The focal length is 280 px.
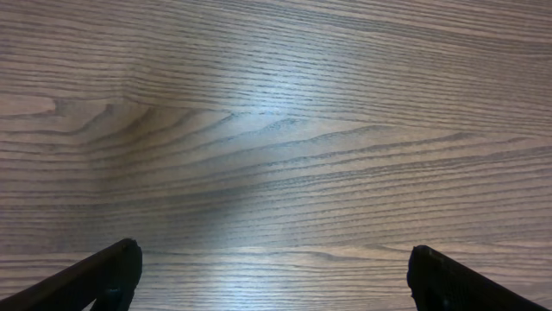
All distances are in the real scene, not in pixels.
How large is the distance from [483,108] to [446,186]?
0.09 m

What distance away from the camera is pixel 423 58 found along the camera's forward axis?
262mm

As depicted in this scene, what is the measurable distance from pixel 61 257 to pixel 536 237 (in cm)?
48.7

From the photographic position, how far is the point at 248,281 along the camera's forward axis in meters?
0.26

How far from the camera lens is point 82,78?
20.9 centimetres

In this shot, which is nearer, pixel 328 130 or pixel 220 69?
pixel 220 69

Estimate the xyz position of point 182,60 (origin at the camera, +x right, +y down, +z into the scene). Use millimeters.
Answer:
(-75, -76, 221)

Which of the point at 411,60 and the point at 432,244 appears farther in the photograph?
the point at 432,244

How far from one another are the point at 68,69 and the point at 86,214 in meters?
0.11

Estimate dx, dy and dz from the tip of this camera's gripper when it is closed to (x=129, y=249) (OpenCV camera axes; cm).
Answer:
(-4.6, -0.4, -0.7)

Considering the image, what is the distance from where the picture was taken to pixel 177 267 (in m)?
0.24

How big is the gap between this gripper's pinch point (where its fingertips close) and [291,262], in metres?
0.18

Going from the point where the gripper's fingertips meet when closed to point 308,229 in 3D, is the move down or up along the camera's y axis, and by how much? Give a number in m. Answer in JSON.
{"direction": "down", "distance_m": 0.035}

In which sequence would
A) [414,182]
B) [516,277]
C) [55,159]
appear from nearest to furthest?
[55,159], [414,182], [516,277]

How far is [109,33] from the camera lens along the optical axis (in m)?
0.21

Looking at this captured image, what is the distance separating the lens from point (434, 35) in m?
0.26

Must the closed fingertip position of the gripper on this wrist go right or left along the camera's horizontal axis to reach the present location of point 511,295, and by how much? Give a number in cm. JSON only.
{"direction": "right", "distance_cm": 5.4}

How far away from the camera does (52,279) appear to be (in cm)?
6.5

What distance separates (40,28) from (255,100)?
0.532 ft

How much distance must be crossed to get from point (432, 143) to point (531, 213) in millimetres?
163

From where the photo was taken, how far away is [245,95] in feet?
0.77

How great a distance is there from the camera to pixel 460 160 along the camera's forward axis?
287 mm

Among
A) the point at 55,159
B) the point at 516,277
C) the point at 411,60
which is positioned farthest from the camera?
the point at 516,277

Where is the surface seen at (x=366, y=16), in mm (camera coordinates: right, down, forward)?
(79, -123, 245)

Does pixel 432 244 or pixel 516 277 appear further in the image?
pixel 516 277

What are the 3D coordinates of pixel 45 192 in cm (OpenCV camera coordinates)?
(-18.0, 2.8, 21.5)

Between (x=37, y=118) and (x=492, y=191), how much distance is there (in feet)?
1.41
